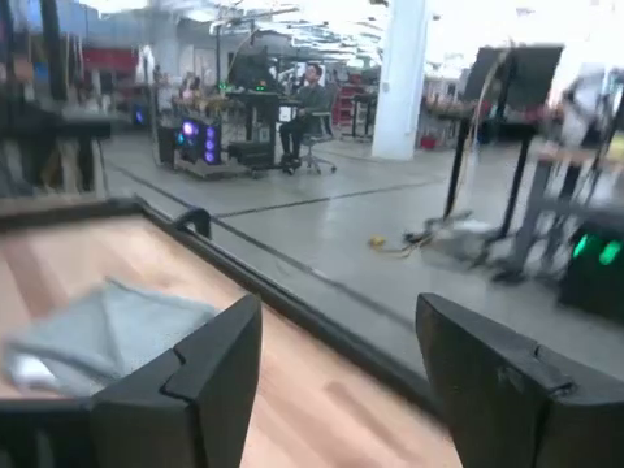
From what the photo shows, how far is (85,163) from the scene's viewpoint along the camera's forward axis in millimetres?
1390

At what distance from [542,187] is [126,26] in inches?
169.91

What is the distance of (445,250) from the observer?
315.9 centimetres

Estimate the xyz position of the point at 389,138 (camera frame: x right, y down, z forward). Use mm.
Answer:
(985, -1222, 5442)

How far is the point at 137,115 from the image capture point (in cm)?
469.5

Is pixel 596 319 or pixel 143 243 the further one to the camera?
pixel 596 319

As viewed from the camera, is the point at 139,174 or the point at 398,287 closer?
the point at 398,287

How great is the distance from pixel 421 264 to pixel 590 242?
95.9cm

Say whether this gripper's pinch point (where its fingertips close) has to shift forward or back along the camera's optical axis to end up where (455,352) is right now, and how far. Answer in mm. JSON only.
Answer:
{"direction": "back", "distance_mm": 23}

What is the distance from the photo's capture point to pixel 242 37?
4.84 metres

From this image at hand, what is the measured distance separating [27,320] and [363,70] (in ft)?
17.93

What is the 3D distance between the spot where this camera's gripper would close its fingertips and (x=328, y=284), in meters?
2.37

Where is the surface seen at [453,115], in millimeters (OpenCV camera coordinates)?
(1010, -854, 3059)

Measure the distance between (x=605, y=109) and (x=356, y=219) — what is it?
189.1cm

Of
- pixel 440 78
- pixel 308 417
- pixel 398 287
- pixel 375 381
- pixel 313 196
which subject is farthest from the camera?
pixel 440 78

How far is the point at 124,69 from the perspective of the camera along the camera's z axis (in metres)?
4.51

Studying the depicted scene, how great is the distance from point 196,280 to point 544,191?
2.63 metres

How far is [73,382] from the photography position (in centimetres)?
33.2

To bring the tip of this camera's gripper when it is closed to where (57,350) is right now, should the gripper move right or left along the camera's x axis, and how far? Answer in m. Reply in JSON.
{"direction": "left", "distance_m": 0.230}

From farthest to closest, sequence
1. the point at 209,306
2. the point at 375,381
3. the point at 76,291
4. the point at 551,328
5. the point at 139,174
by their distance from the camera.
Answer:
1. the point at 139,174
2. the point at 551,328
3. the point at 76,291
4. the point at 209,306
5. the point at 375,381

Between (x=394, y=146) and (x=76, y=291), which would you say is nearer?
(x=76, y=291)

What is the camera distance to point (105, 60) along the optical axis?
14.535 feet

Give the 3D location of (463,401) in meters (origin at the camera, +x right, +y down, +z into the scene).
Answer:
(0.030, 0.033, 0.084)

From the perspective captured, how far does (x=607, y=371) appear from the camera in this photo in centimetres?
186.2

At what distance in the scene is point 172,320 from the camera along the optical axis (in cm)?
41.4

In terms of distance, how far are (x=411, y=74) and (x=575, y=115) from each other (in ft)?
9.11

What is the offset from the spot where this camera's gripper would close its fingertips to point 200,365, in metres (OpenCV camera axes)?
(-0.025, 0.002, -0.042)
